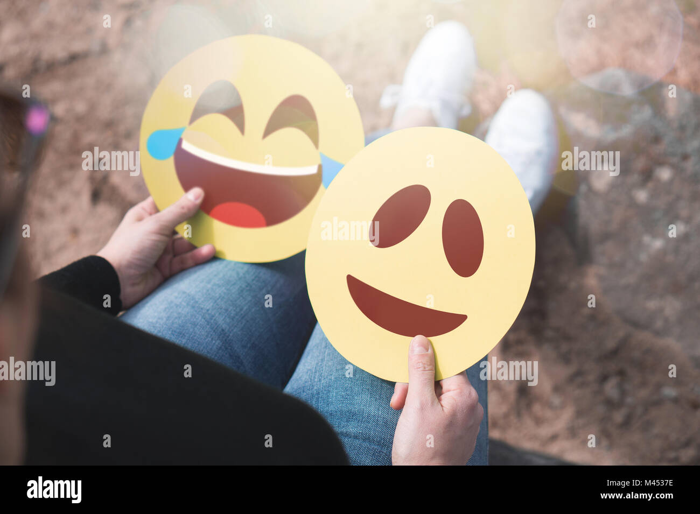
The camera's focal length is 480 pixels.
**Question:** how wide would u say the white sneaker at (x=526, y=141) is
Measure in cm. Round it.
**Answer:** approx. 9 cm

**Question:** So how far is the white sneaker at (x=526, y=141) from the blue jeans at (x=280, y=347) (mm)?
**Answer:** approx. 398 mm

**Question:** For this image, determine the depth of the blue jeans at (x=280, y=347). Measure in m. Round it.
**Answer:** approx. 0.49 m

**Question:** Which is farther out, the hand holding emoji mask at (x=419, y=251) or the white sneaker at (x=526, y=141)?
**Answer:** the white sneaker

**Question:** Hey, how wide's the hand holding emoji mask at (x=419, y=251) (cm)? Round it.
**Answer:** approx. 20 cm

